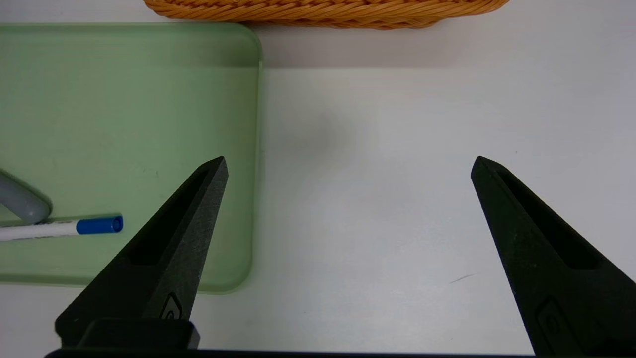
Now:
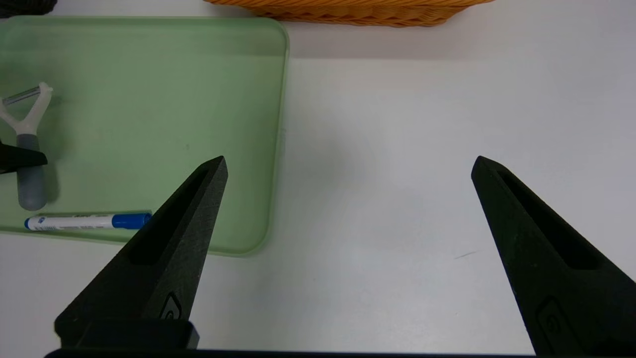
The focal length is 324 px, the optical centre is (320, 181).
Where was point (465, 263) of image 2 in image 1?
[462, 287]
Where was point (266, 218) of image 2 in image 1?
[250, 250]
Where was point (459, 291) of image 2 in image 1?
[456, 316]
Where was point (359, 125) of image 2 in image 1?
[345, 143]
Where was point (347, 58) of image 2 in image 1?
[328, 67]
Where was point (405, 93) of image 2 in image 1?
[394, 105]
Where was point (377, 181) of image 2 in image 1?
[368, 205]
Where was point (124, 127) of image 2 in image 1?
[82, 155]
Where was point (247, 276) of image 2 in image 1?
[234, 313]
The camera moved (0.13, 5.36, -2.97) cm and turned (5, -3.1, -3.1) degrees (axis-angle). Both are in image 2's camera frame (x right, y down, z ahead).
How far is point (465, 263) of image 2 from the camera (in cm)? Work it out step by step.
Match in image 1: (462, 287)
Lens distortion: small
Corrected for the turn = (462, 287) rotated by (-5, 3.1, 3.1) degrees = (482, 331)
Disparity in y = 331 - 263 = 68 px
Pixels from centre = 331 - 181 = 150 px
Depth = (focal length * move down - pixels from centre * move ahead) / disparity = (324 * 5.36 - 150 * (-2.97)) / 68 = (1736.64 - (-445.5)) / 68 = 2182.14 / 68 = 32.1 cm
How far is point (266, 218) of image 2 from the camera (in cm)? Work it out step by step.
Match in image 1: (250, 250)
Lens distortion: small
Corrected for the turn = (250, 250) rotated by (-5, 3.1, 3.1) degrees = (262, 276)
Disparity in y = 276 - 218 = 58 px
Pixels from centre = 276 - 181 = 95 px
Depth = (focal length * move down - pixels from centre * move ahead) / disparity = (324 * 5.36 - 95 * (-2.97)) / 58 = (1736.64 - (-282.15)) / 58 = 2018.79 / 58 = 34.8 cm
